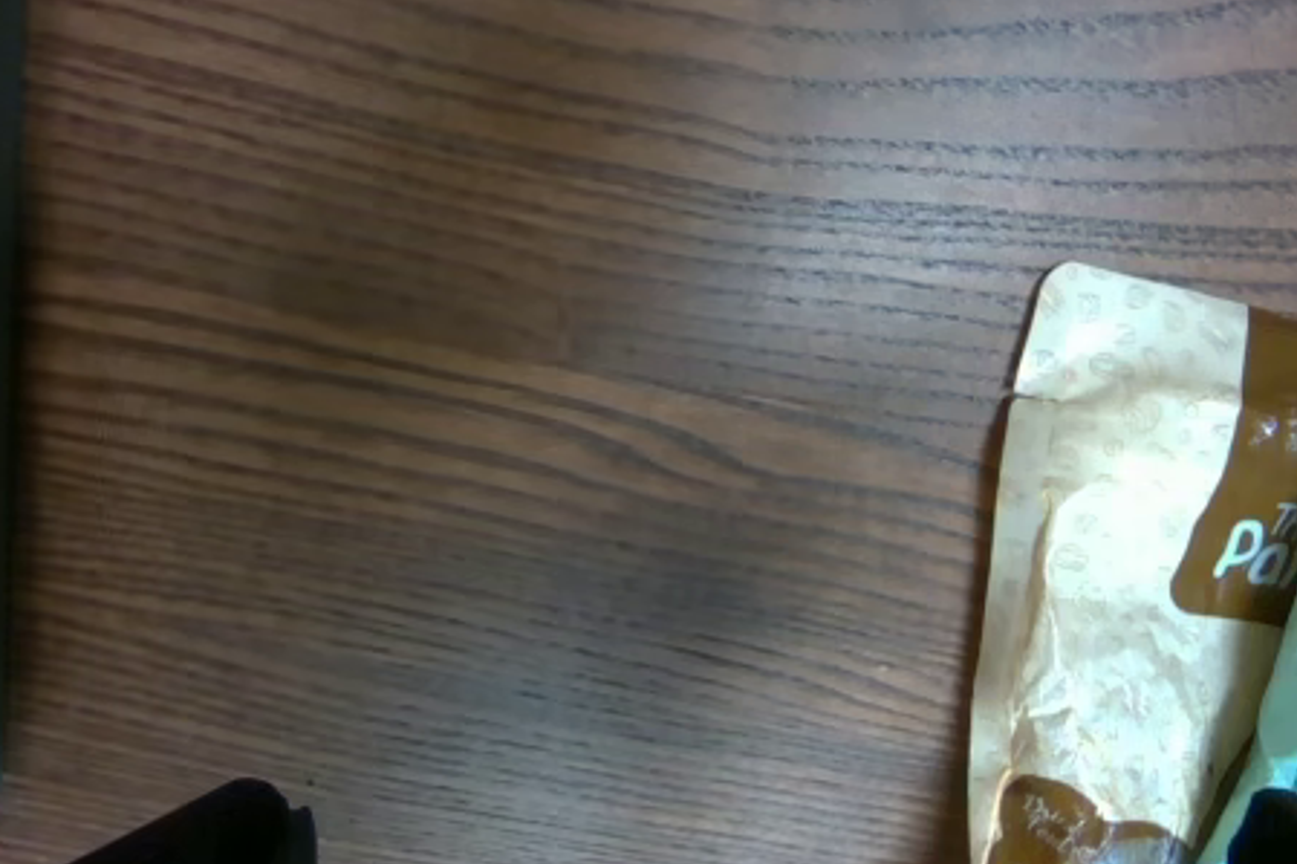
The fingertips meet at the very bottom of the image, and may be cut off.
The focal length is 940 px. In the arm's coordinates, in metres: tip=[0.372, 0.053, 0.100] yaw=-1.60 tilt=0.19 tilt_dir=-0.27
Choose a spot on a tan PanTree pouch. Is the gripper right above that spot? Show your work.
Tan PanTree pouch: pixel (1188, 397)
Spot straight below the gripper: (717, 529)
Gap right in the image ~ 0.095 m
Gap up in the image ~ 0.030 m
Image right, in the arm's axes = (cos(yaw), sin(yaw)) = (cos(-1.60), sin(-1.60)) = (-0.029, -1.000)
Image up, in the arm's axes = (-sin(yaw), cos(yaw)) = (1.000, -0.029)
Move = gap right * image right + gap up * image up = 0.095 * (-0.029, -1.000) + 0.030 * (1.000, -0.029) = (0.027, -0.096) m
New position = tip + move = (0.372, 0.053) + (0.027, -0.096) = (0.399, -0.043) m
Length of the move = sqrt(0.027**2 + (-0.096)**2) = 0.100 m
Lined up (within 0.02 m)? 0.100 >= 0.02, so no
